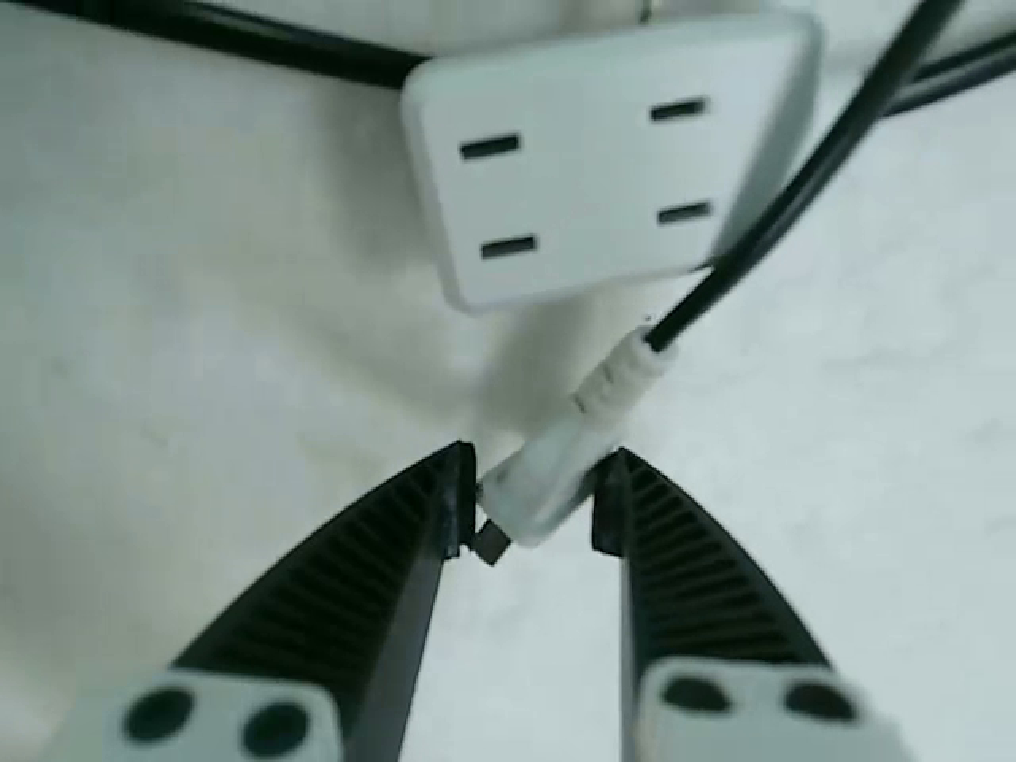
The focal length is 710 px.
Operator: Looking at this photo, is the white plug or the outlet block farther from where the picture was taken?
Robot: the white plug
Operator: What's the actual width across the outlet block?
Robot: 1.2 inches
Operator: how long is the outlet block actually, not in the image
Robot: 1.9 inches
